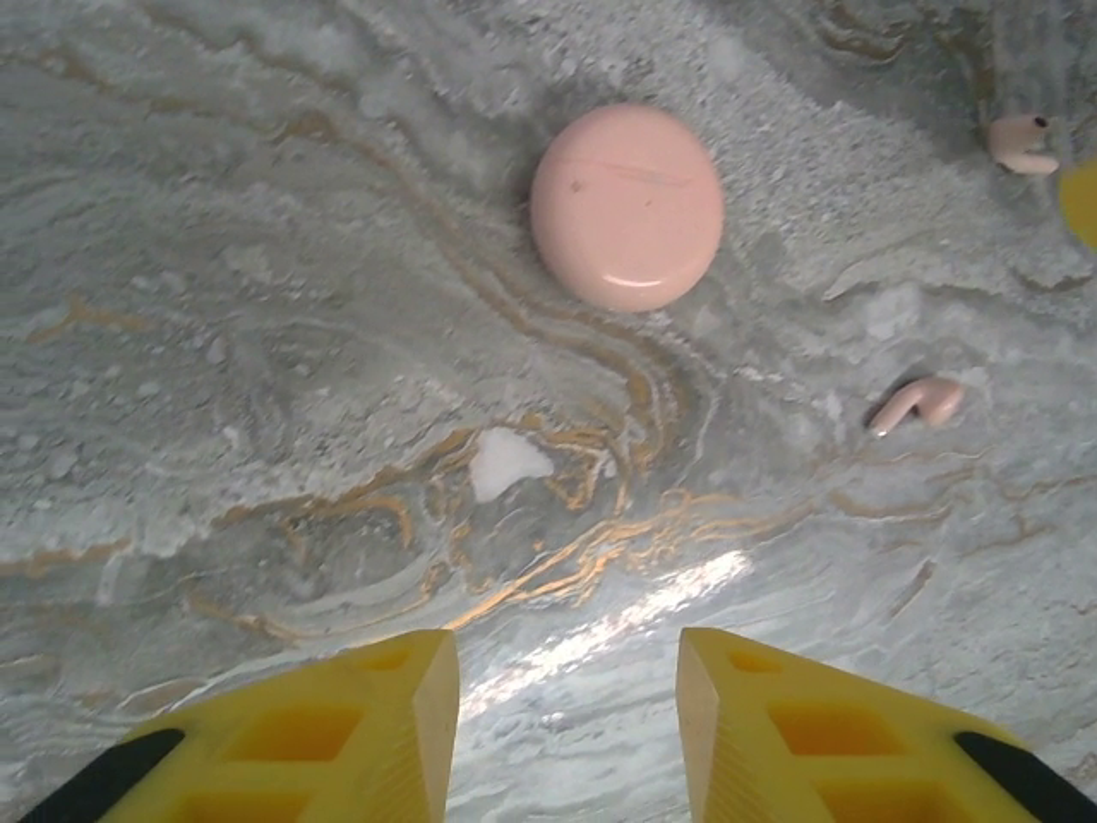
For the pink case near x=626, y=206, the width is 48 millimeters.
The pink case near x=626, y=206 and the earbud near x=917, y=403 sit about 121 millimeters from each other.
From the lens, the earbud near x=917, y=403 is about 211 millimeters away.
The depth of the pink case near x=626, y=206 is 156 millimeters.
